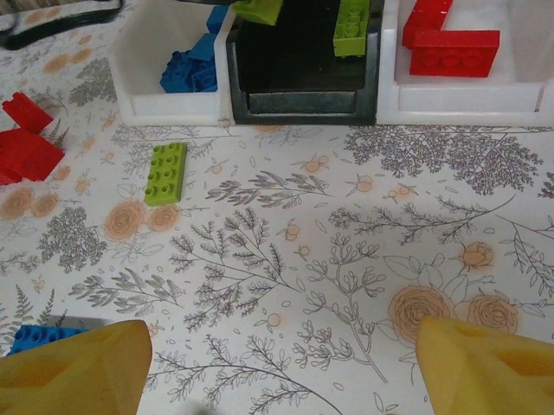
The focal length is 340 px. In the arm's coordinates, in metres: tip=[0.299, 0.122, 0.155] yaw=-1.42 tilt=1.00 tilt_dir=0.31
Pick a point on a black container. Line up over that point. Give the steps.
Black container: at (287, 77)
Going straight down, the gripper lands at: (338, 376)
Gap right in the image ≈ -0.021 m
Gap up in the image ≈ 0.272 m
Image right, in the arm's axes = (cos(yaw), sin(yaw)) = (cos(-1.42), sin(-1.42)) = (0.150, -0.989)
Image up, in the arm's axes = (-sin(yaw), cos(yaw)) = (0.989, 0.150)
Move = gap right * image right + gap up * image up = -0.021 * (0.150, -0.989) + 0.272 * (0.989, 0.150) = (0.266, 0.062) m
Goal = tip + move = (0.299, 0.122) + (0.266, 0.062) = (0.565, 0.184) m
Distance to move = sqrt(0.266^2 + 0.062^2) = 0.273 m
Lined up before the move (within 0.02 m)? 0.273 >= 0.02, so no
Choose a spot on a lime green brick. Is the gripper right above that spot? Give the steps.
Lime green brick: at (262, 12)
Going straight down, the gripper lands at: (338, 376)
Gap right in the image ≈ -0.019 m
Gap up in the image ≈ 0.227 m
Image right, in the arm's axes = (cos(yaw), sin(yaw)) = (cos(-1.42), sin(-1.42)) = (0.150, -0.989)
Image up, in the arm's axes = (-sin(yaw), cos(yaw)) = (0.989, 0.150)
Move = gap right * image right + gap up * image up = -0.019 * (0.150, -0.989) + 0.227 * (0.989, 0.150) = (0.222, 0.053) m
Goal = tip + move = (0.299, 0.122) + (0.222, 0.053) = (0.521, 0.175) m
Distance to move = sqrt(0.222^2 + 0.053^2) = 0.228 m
Lined up (within 0.02 m)? 0.228 >= 0.02, so no
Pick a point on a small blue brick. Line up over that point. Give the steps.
Small blue brick: at (29, 337)
Going straight down, the gripper lands at: (338, 376)
Gap right in the image ≈ -0.227 m
Gap up in the image ≈ 0.031 m
Image right, in the arm's axes = (cos(yaw), sin(yaw)) = (cos(-1.42), sin(-1.42)) = (0.150, -0.989)
Image up, in the arm's axes = (-sin(yaw), cos(yaw)) = (0.989, 0.150)
Move = gap right * image right + gap up * image up = -0.227 * (0.150, -0.989) + 0.031 * (0.989, 0.150) = (-0.003, 0.229) m
Goal = tip + move = (0.299, 0.122) + (-0.003, 0.229) = (0.296, 0.351) m
Distance to move = sqrt((-0.003)^2 + 0.229^2) = 0.229 m
Lined up before the move (within 0.02 m)? 0.229 >= 0.02, so no
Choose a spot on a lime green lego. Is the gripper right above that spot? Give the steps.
Lime green lego: at (164, 186)
Going straight down, the gripper lands at: (338, 376)
Gap right in the image ≈ -0.136 m
Gap up in the image ≈ 0.156 m
Image right, in the arm's axes = (cos(yaw), sin(yaw)) = (cos(-1.42), sin(-1.42)) = (0.150, -0.989)
Image up, in the arm's axes = (-sin(yaw), cos(yaw)) = (0.989, 0.150)
Move = gap right * image right + gap up * image up = -0.136 * (0.150, -0.989) + 0.156 * (0.989, 0.150) = (0.134, 0.158) m
Goal = tip + move = (0.299, 0.122) + (0.134, 0.158) = (0.433, 0.280) m
Distance to move = sqrt(0.134^2 + 0.158^2) = 0.207 m
Lined up (within 0.02 m)? 0.207 >= 0.02, so no
